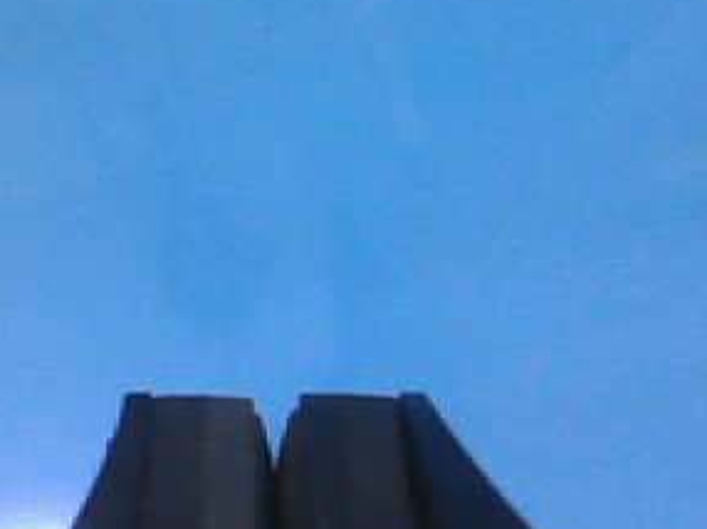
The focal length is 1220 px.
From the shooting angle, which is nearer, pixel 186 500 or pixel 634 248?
pixel 186 500

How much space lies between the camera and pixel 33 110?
37.7 centimetres

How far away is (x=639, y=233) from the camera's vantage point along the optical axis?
0.406 m

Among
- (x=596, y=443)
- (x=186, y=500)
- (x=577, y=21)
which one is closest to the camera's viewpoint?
(x=186, y=500)

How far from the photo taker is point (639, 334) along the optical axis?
0.427 m

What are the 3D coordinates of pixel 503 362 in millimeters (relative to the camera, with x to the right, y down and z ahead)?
(51, 33, 433)

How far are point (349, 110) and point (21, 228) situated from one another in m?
0.117

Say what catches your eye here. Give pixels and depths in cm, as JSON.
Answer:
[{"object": "door", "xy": [475, 6], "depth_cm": 36.6}]

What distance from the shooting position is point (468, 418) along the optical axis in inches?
17.55

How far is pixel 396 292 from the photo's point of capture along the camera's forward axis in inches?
16.42

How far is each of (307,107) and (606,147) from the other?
0.095 m

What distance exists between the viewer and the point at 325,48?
0.371 meters

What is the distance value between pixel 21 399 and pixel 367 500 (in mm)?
366

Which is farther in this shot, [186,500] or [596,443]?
[596,443]

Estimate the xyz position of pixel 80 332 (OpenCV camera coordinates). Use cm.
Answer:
(-9.5, 2.4, 42.5)

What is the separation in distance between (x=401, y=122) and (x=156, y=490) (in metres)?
0.296

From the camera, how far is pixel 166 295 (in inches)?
16.43

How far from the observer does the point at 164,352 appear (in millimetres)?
431
